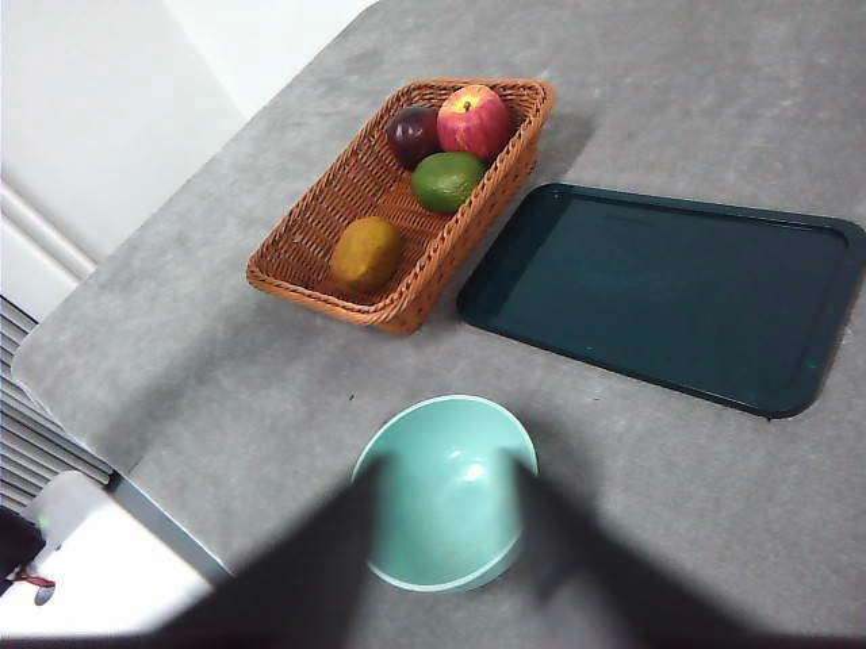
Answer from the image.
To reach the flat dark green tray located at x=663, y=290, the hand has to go right.
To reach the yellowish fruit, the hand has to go left.
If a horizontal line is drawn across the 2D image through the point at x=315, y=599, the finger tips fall above it.
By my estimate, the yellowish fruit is 53.1 centimeters from the camera.
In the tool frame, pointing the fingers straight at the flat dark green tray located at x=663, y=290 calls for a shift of 16.0 centimeters to the right and 6.7 centimeters down.
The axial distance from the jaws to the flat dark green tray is 32.1 centimeters.
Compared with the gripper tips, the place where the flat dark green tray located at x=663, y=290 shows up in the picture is higher.
